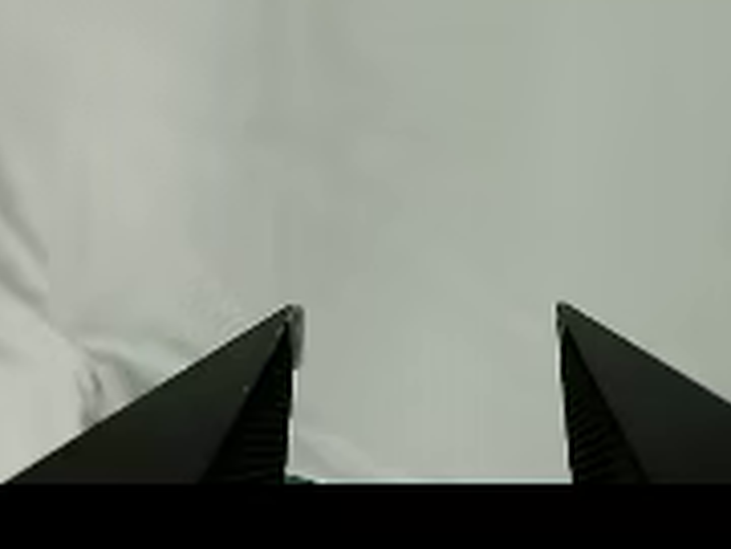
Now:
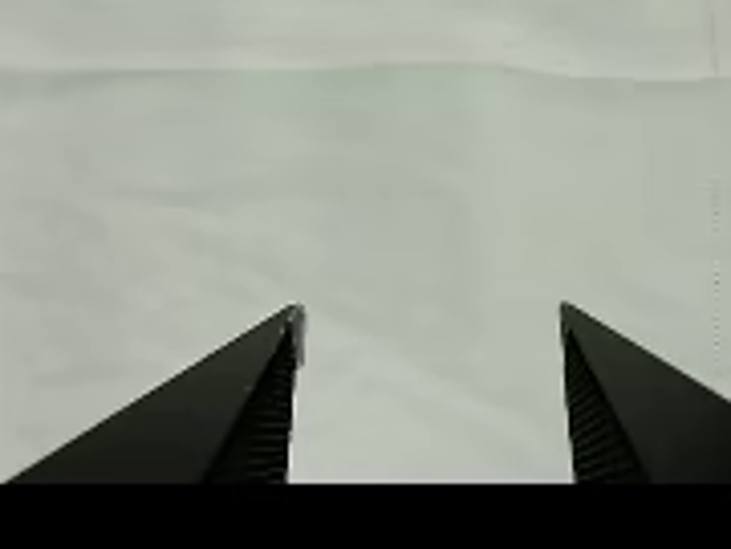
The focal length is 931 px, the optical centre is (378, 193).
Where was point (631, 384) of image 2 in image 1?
on the gripper
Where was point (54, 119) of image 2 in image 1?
[405, 105]
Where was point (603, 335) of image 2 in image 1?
on the gripper
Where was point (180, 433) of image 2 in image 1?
on the gripper
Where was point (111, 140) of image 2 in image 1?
[450, 130]
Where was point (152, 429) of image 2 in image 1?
on the gripper
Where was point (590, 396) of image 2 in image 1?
on the gripper
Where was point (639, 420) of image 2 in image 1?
on the gripper
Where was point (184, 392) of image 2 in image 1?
on the gripper
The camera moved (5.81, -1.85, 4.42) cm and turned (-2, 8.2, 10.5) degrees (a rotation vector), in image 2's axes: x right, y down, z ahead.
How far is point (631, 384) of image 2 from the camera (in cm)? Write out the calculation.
Match in image 1: it moves with the camera, so can't triangulate
Depth ≈ 13.0 cm
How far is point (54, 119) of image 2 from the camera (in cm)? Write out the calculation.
Match in image 1: (405, 105)
Lens distortion: small
Without the rotation = (405, 105) rotated by (2, -8.2, -10.5) degrees = (252, 80)
Parallax in x = 252 - 54 = 198 px
Pixels from centre = 252 - 378 = -126 px
Depth = (focal length · move right - pixels from centre · move ahead) / parallax = (931 · 5.81 - (-126) · 4.42) / 198 = (5409.11 - (-556.92)) / 198 = 5966.03 / 198 = 30.1 cm
